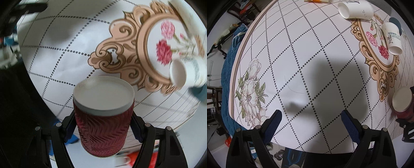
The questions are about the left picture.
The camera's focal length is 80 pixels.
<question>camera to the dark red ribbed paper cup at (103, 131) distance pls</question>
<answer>About 7.5 centimetres.</answer>
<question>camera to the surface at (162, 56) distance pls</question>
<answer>About 13.2 centimetres.</answer>
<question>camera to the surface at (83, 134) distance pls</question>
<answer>About 8.5 centimetres.</answer>
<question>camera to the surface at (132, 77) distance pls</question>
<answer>About 16.1 centimetres.</answer>
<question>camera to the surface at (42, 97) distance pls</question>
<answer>About 19.4 centimetres.</answer>
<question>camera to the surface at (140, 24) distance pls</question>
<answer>About 10.5 centimetres.</answer>
